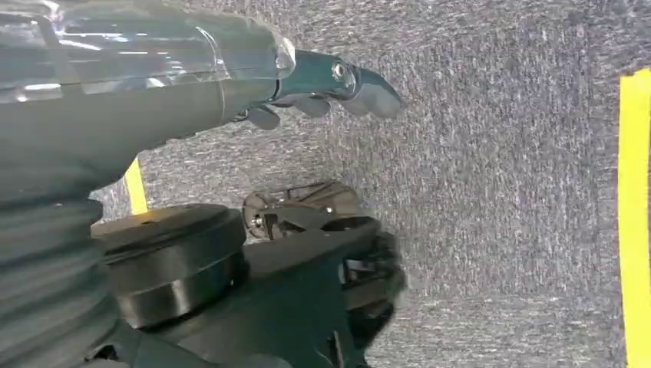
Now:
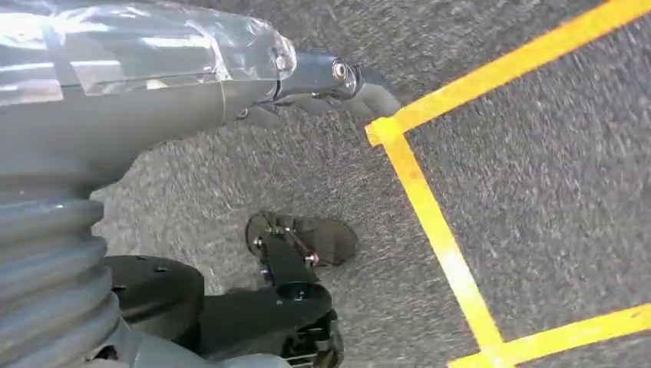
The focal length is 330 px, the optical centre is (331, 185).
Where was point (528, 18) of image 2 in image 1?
out of view
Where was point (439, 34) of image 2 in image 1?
out of view
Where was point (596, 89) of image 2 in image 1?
out of view
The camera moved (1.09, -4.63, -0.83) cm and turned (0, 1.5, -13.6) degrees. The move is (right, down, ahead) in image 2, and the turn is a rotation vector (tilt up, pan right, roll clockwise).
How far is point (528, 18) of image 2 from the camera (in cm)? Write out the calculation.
Same point in image 1: out of view, so can't triangulate
Depth ≈ 34.4 cm
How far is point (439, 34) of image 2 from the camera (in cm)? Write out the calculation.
Same point in image 1: out of view, so can't triangulate
Depth ≈ 37.1 cm
